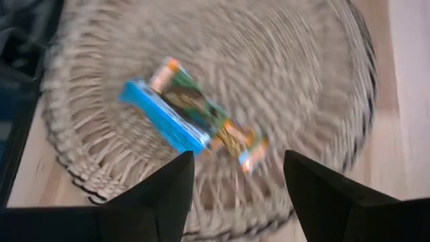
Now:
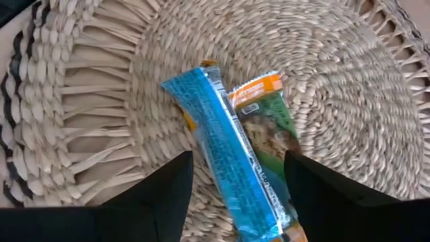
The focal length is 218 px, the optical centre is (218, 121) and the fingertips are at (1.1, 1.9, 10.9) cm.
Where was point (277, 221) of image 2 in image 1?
[197, 139]
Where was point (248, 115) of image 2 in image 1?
[166, 90]
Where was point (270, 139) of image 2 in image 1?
[180, 97]
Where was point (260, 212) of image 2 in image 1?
[185, 139]
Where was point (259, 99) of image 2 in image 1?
[170, 79]
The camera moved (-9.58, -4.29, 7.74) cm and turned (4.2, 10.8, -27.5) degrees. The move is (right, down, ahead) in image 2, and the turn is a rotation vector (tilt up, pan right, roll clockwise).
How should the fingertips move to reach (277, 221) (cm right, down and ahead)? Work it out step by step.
Match in image 1: (197, 139)
Lens distortion: small
Corrected for the turn = (197, 139) rotated by (-4.2, -10.8, 27.5) degrees = (145, 133)
Disparity in x = 145 − 277 = -132 px
Pixels from centre = 145 − 218 = -73 px
Depth = (focal length × move right − pixels from centre × move ahead) ÷ disparity = (218 × (-9.58) − (-73) × 7.74) ÷ (-132) = (-2088.44 − (-565.02)) ÷ (-132) = -1523.42 ÷ (-132) = 11.5 cm
Right of the camera = (x − centre x) × depth ÷ focal length = (277 − 218) × 11.5 ÷ 218 = 3.1 cm
Down from the camera = (y − centre y) × depth ÷ focal length = (221 − 121) × 11.5 ÷ 218 = 5.3 cm
Offset = (right, down, depth) − fingertips = (3.1, 5.3, 11.5) − (1.1, 1.9, 10.9) = (2.0, 3.4, 0.6) cm
Between the fingers? no
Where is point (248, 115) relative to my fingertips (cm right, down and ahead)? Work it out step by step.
Match in image 1: (166, 90)
Lens distortion: small
Corrected for the turn = (166, 90) rotated by (-4.2, -10.8, 27.5) degrees = (140, 73)
Disparity in x = 140 − 248 = -108 px
Pixels from centre = 140 − 218 = -78 px
Depth = (focal length × move right − pixels from centre × move ahead) ÷ disparity = (218 × (-9.58) − (-78) × 7.74) ÷ (-108) = (-2088.44 − (-603.72)) ÷ (-108) = -1484.72 ÷ (-108) = 13.7 cm
Right of the camera = (x − centre x) × depth ÷ focal length = (248 − 218) × 13.7 ÷ 218 = 1.9 cm
Down from the camera = (y − centre y) × depth ÷ focal length = (115 − 121) × 13.7 ÷ 218 = -0.4 cm
Offset = (right, down, depth) − fingertips = (1.9, -0.4, 13.7) − (1.1, 1.9, 10.9) = (0.8, -2.3, 2.8) cm
Between the fingers? no
